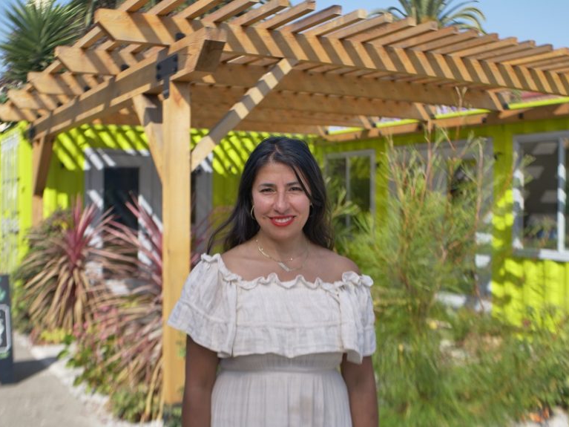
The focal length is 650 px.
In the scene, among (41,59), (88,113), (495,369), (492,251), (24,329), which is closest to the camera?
(495,369)

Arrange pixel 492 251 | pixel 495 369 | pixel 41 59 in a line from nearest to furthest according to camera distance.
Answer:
pixel 495 369, pixel 492 251, pixel 41 59

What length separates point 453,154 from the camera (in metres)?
3.92

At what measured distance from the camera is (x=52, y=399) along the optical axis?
493 cm

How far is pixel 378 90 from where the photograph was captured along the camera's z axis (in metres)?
6.13

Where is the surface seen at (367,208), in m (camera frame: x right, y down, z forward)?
(1.12, -0.07, 8.81)

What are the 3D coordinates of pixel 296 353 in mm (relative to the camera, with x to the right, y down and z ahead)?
(28, 330, 1545)

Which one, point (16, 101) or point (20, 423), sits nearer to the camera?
point (20, 423)

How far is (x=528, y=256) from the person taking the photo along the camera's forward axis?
5.41m

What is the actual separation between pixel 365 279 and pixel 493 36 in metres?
3.58

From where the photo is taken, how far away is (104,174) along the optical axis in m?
8.55

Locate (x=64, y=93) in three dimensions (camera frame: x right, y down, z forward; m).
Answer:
(-2.05, -1.11, 6.07)

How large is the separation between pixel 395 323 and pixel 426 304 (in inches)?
7.8

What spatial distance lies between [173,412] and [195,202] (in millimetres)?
5446

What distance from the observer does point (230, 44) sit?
414 cm

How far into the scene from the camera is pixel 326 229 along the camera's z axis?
1.90 metres

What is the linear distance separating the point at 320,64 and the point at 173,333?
2199 mm

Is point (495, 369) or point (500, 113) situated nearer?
point (495, 369)

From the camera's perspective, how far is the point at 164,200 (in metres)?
4.33

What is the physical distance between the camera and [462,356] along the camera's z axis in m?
3.25

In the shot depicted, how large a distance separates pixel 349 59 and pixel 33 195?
4.84 meters

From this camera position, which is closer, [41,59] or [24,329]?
[24,329]

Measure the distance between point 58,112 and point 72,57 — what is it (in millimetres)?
2450
